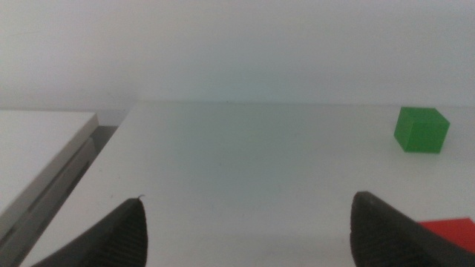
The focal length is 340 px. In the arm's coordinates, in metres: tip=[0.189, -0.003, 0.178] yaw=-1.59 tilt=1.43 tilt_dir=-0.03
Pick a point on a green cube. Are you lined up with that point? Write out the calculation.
Green cube: at (421, 130)
Going straight down, the gripper lands: below the picture
Offset right in the picture ≈ 0.259 m
Offset up in the picture ≈ 0.318 m
Picture right, in the arm's axes = (cos(yaw), sin(yaw)) = (cos(-1.59), sin(-1.59)) = (-0.019, -1.000)
Picture up, in the arm's axes = (-sin(yaw), cos(yaw)) = (1.000, -0.019)
Move = offset right * picture right + offset up * picture up = 0.259 * (-0.019, -1.000) + 0.318 * (1.000, -0.019) = (0.313, -0.265) m
Goal = tip + move = (0.189, -0.003) + (0.313, -0.265) = (0.502, -0.268) m
Distance to move = sqrt(0.313^2 + (-0.265)^2) = 0.410 m
Lined up (within 0.02 m)? 0.410 >= 0.02, so no
